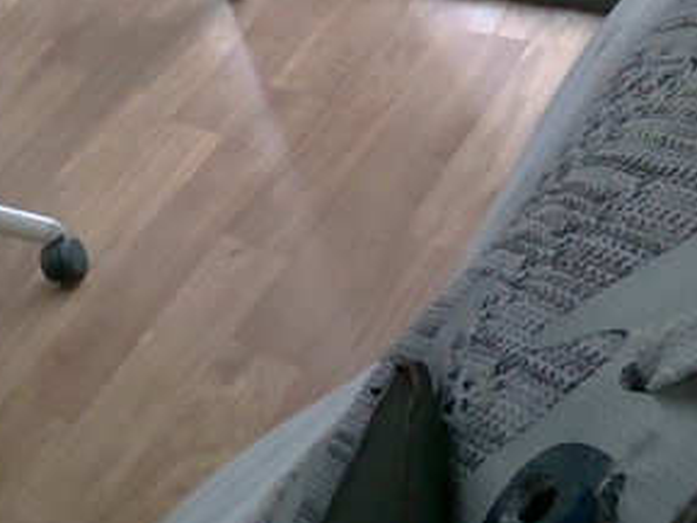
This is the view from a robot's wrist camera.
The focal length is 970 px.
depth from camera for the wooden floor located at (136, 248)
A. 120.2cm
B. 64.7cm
A. 120.2cm

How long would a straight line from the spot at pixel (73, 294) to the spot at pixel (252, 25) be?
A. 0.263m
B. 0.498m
B. 0.498m

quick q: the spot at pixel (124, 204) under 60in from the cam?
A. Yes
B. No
A. Yes

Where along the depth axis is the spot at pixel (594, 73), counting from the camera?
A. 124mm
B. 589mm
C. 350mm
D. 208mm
A. 124mm

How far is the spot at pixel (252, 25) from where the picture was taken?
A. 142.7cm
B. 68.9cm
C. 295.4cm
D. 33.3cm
A. 142.7cm

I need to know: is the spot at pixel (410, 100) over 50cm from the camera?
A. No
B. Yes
B. Yes

